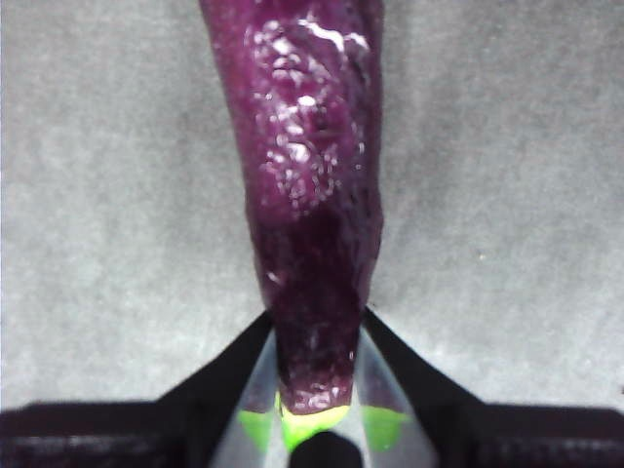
Depth estimate for the long dark-purple toy eggplant at (x=312, y=195), please. Measure in metres.
0.10 m
what depth is the spot at (x=610, y=31) at
Measure in metres.
0.12 m
What's the distance from my viewpoint to the spot at (x=304, y=312) in metres?
0.11 m
